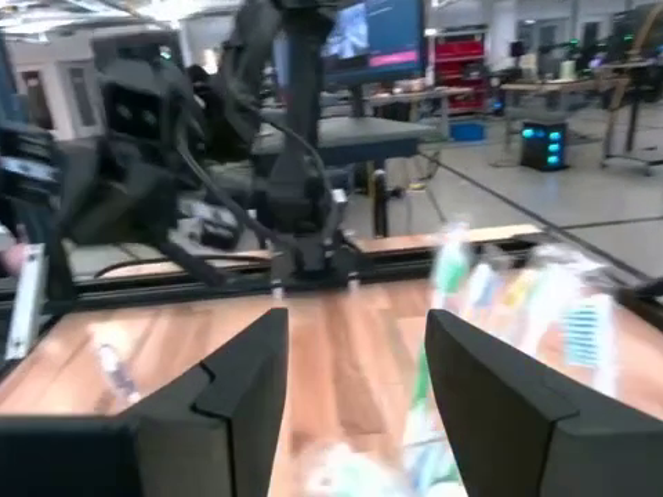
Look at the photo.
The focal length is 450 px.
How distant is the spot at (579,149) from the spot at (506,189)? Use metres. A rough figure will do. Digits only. 1.58
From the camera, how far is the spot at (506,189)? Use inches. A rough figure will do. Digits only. 167
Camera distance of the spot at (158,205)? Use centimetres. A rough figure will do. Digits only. 31
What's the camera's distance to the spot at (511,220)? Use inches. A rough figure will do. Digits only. 137
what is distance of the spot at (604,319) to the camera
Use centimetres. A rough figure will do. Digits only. 17
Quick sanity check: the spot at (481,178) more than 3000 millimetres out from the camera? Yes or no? Yes
